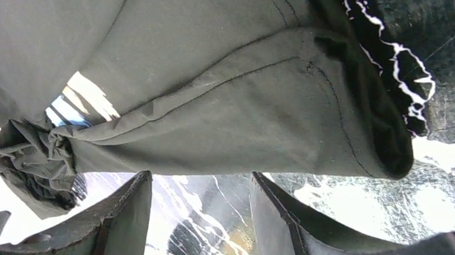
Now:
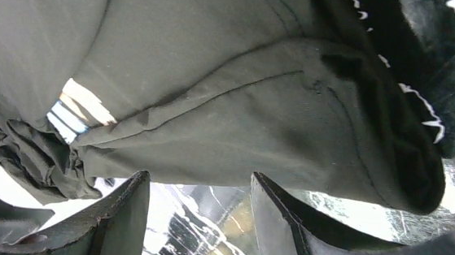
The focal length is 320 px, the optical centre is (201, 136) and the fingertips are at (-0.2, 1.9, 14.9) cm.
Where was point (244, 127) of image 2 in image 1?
[243, 112]
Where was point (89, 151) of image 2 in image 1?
[87, 146]
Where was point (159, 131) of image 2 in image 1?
[163, 121]
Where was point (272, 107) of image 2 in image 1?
[269, 93]
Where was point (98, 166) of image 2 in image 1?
[95, 161]
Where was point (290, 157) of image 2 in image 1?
[282, 140]
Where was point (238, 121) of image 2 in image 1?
[238, 107]
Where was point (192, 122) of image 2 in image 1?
[195, 110]
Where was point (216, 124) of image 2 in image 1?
[217, 111]
